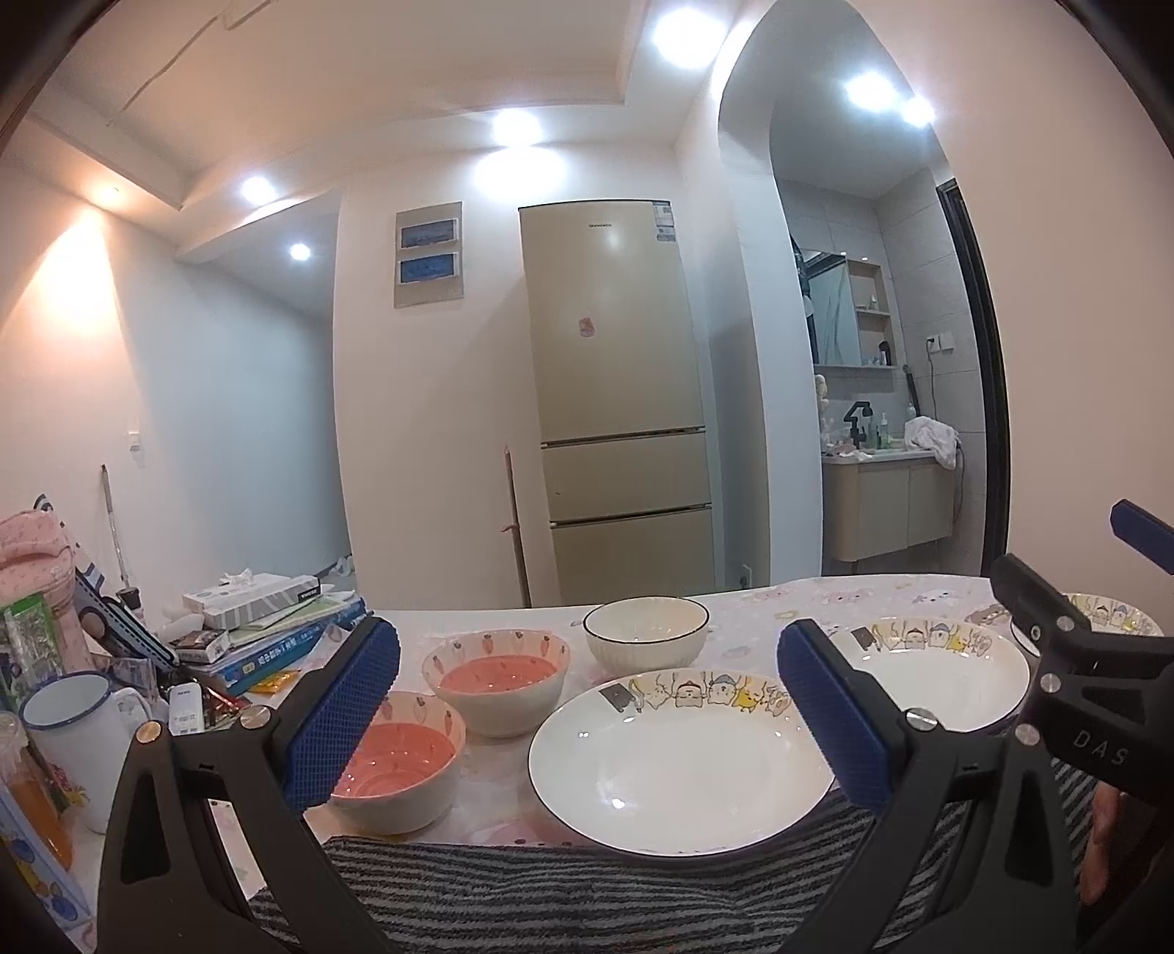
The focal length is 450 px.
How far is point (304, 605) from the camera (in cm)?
52.0
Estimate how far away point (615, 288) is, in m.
1.338
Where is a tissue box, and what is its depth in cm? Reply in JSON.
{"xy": [230, 604], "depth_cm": 43.1}
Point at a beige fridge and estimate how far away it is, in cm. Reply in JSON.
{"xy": [625, 465], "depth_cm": 139.0}
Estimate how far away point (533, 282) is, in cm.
131.9
